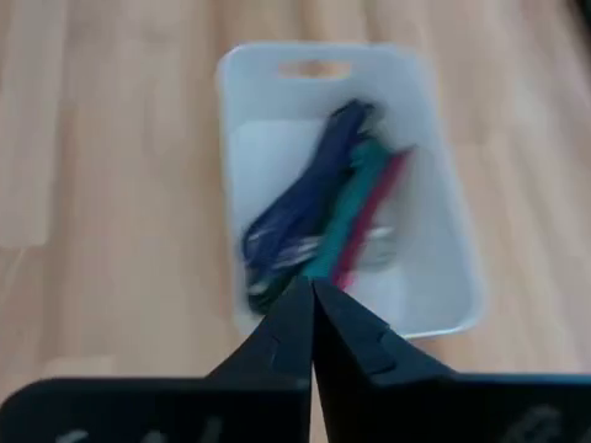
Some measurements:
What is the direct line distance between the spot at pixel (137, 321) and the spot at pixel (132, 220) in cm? About 7.4 cm, straight-line.
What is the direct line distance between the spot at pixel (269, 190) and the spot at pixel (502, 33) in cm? About 31.1 cm, straight-line.
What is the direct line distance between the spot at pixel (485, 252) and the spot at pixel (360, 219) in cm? About 12.9 cm, straight-line.
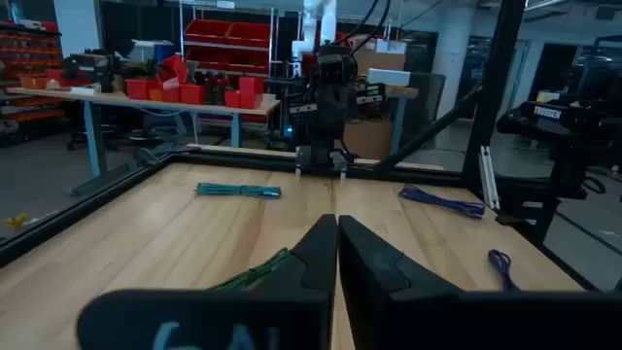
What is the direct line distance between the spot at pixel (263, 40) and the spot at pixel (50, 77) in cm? About 240.4 cm, straight-line.
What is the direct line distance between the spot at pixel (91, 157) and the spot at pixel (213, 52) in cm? About 208.3 cm, straight-line.
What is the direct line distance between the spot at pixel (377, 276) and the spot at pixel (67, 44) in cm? About 563.4 cm, straight-line.
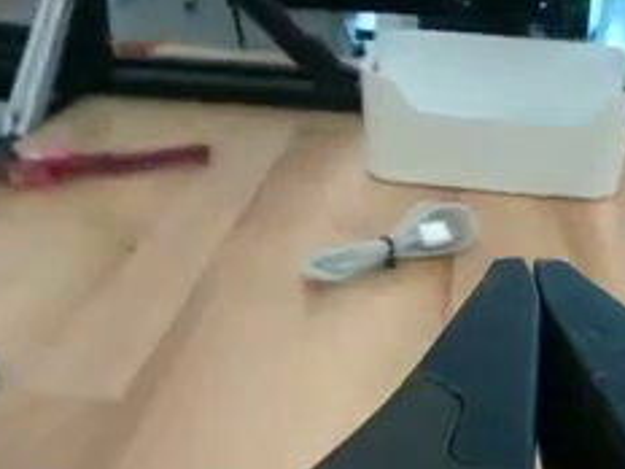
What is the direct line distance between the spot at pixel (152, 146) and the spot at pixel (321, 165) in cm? About 13.1 cm, straight-line.
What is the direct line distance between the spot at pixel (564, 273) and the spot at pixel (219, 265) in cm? About 42.4 cm, straight-line.
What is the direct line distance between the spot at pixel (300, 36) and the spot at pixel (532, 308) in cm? About 67.8 cm, straight-line.
